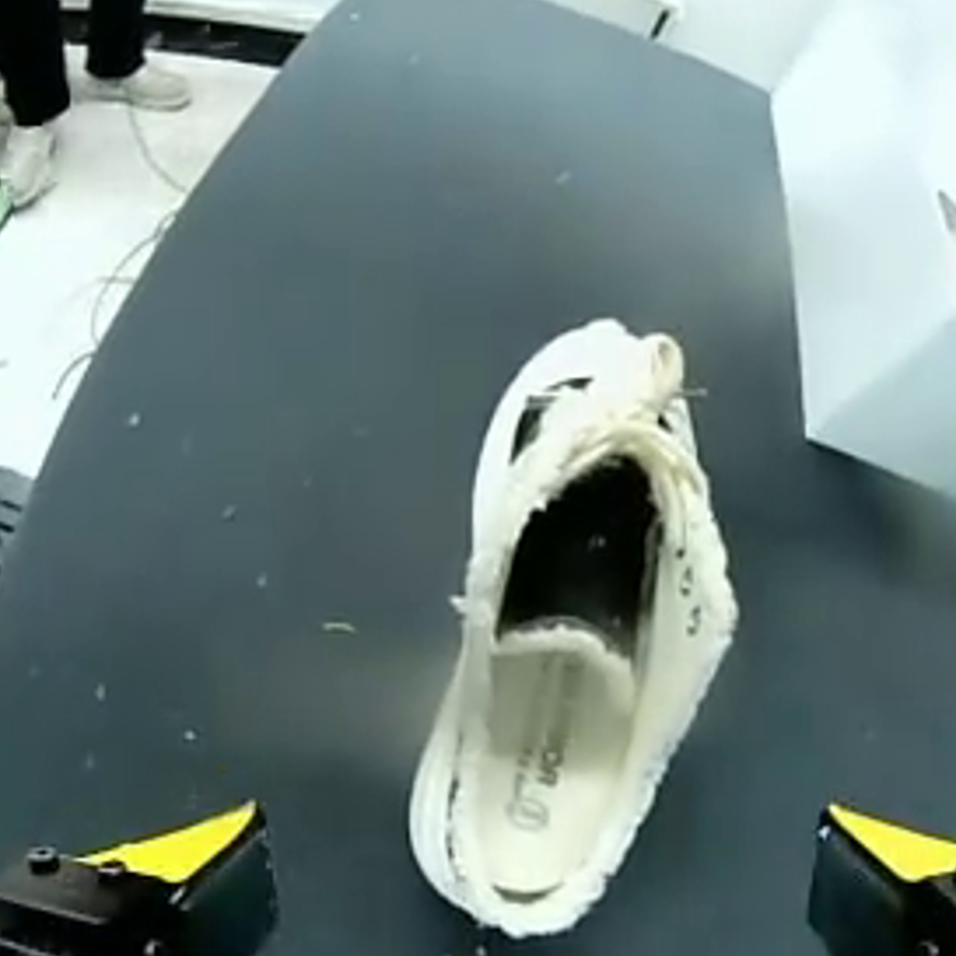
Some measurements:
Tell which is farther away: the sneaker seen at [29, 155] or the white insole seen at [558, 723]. the sneaker
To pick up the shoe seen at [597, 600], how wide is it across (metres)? 0.088 m
